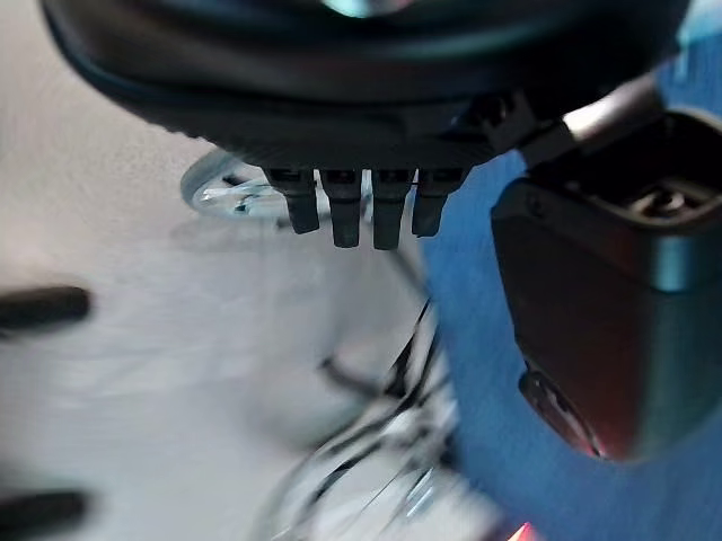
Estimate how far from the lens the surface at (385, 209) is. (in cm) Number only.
15
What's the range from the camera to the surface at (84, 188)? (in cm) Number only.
49
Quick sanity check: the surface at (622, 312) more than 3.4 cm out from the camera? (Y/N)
Y
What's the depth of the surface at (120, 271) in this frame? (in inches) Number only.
20
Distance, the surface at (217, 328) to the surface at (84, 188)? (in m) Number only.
0.27
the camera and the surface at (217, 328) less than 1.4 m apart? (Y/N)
Y
